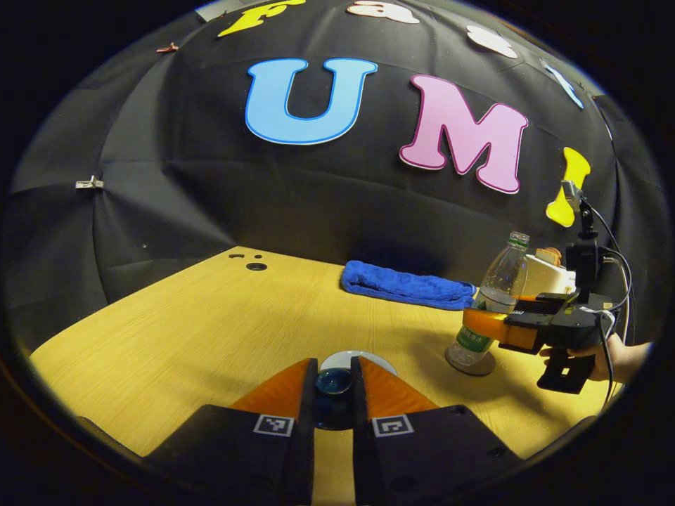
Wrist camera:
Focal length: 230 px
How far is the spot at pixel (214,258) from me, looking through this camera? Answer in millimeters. 602
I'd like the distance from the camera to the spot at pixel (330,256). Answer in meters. 0.658
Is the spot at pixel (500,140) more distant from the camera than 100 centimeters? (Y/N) N.
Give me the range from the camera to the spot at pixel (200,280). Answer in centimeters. 44.5
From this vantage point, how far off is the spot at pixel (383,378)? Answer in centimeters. 10.6
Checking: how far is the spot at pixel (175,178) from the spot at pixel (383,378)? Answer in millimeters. 787
